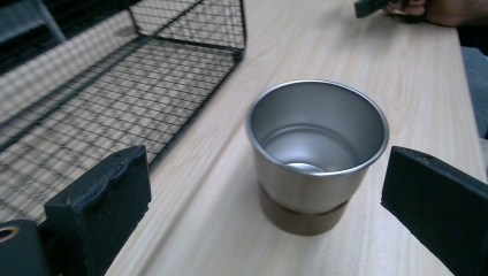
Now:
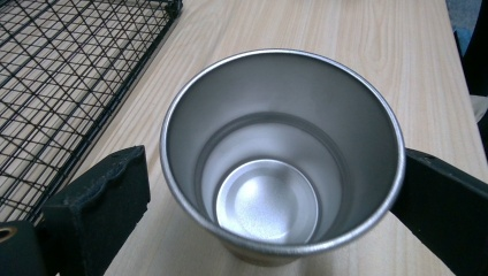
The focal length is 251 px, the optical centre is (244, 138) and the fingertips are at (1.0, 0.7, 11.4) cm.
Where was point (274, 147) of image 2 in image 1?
[309, 149]
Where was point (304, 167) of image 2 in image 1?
[328, 169]
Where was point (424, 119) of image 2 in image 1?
[434, 146]
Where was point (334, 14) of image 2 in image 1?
[364, 65]
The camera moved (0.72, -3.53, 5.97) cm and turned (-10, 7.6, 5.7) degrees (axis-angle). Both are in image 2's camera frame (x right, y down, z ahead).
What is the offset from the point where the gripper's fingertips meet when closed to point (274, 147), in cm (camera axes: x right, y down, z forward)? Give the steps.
Match in image 1: (309, 149)
Lens distortion: small
With the camera's turn undone = (309, 149) rotated by (10, -7.6, -5.7) degrees = (273, 100)
Parallax in y = 100 - 147 = -47 px
Pixels from centre = 100 - 138 = -38 px
Depth = (focal length * move down - pixels from centre * move ahead) / parallax = (251 * (-3.53) - (-38) * 5.97) / (-47) = (-886.03 - (-226.86)) / (-47) = -659.17 / (-47) = 14.0 cm
Right of the camera = (x - centre x) * depth / focal length = (274 - 244) * 14.0 / 251 = 1.7 cm
Down from the camera = (y - centre y) * depth / focal length = (147 - 138) * 14.0 / 251 = 0.5 cm
Offset = (right, down, depth) - fingertips = (1.7, 0.5, 14.0) - (1.0, 0.7, 11.4) = (0.7, -0.2, 2.6) cm
Between the fingers? no
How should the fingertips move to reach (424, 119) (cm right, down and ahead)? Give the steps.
Match in image 1: (434, 146)
Lens distortion: small
With the camera's turn undone = (434, 146) rotated by (10, -7.6, -5.7) degrees = (386, 87)
Parallax in x = 386 - 424 = -38 px
Pixels from centre = 386 - 244 = 142 px
Depth = (focal length * move right - pixels from centre * move ahead) / parallax = (251 * 0.72 - 142 * 5.97) / (-38) = (180.72 - 847.74) / (-38) = -667.02 / (-38) = 17.6 cm
Right of the camera ~ 12.8 cm
Down from the camera ~ -1.4 cm
Offset = (right, down, depth) - fingertips = (12.8, -1.4, 17.6) - (1.0, 0.7, 11.4) = (11.8, -2.1, 6.2) cm
Between the fingers? no
